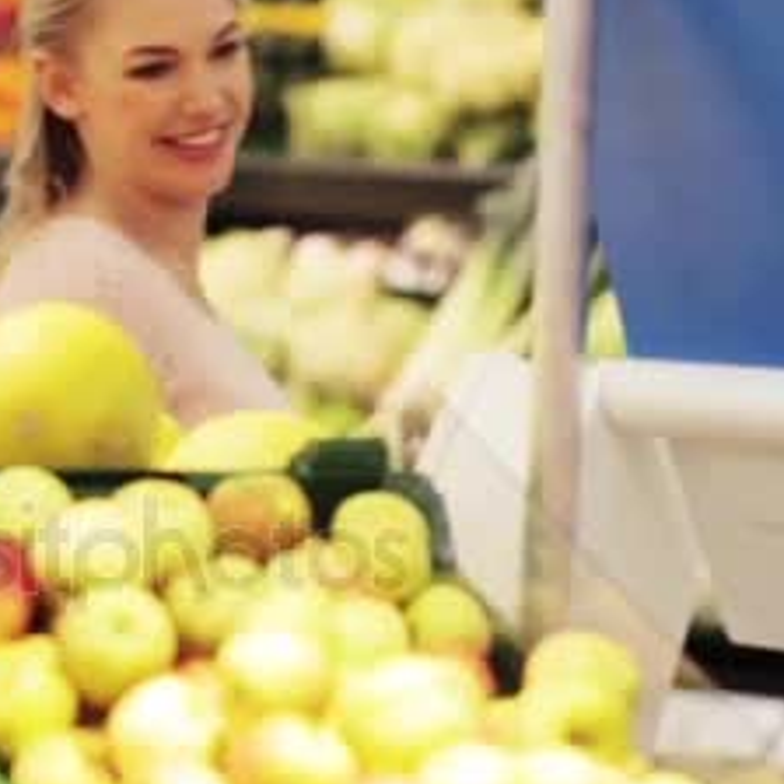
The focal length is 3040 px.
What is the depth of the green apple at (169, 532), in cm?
205.9
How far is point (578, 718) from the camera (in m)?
1.85
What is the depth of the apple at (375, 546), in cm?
210.4
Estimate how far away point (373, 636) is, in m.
1.93
